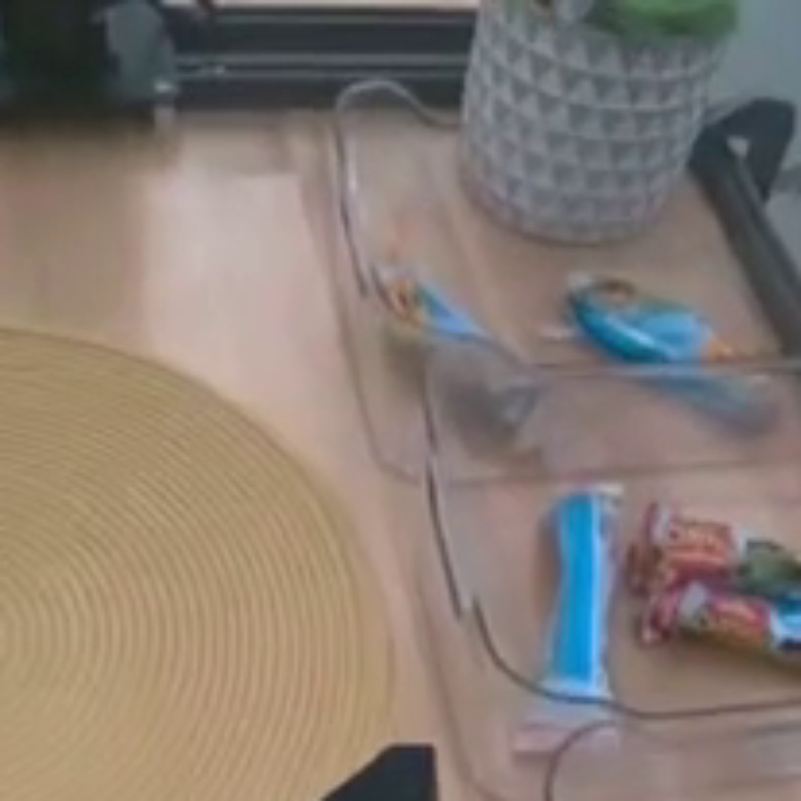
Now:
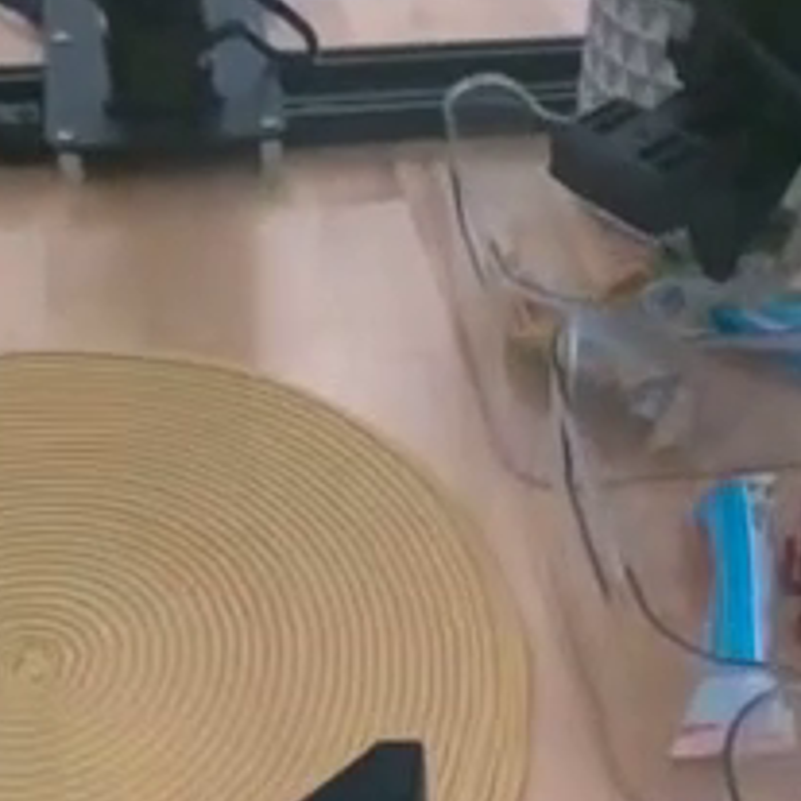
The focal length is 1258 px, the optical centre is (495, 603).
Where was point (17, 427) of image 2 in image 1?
out of view
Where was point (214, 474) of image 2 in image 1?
[102, 458]
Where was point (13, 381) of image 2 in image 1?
out of view
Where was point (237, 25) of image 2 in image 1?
out of view
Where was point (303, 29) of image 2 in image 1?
out of view
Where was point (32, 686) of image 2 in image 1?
out of view
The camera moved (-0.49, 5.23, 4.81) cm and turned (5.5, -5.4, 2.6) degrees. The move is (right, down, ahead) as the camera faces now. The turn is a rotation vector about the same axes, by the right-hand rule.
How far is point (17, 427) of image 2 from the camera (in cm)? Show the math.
In image 1: out of view, so can't triangulate
Depth ≈ 54.6 cm
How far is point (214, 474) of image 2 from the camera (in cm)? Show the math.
In image 1: (102, 458)
Lens distortion: small
Corrected for the turn = (102, 458) rotated by (-5.5, 5.4, -2.6) degrees = (227, 596)
Shift in y = 596 - 474 = 122 px
Pixels from centre = 596 - 603 = -7 px
Depth = (focal length * move down - pixels from centre * move ahead) / shift = (1258 * 5.23 - (-7) * 4.81) / 122 = (6579.34 - (-33.67)) / 122 = 6613.01 / 122 = 54.2 cm
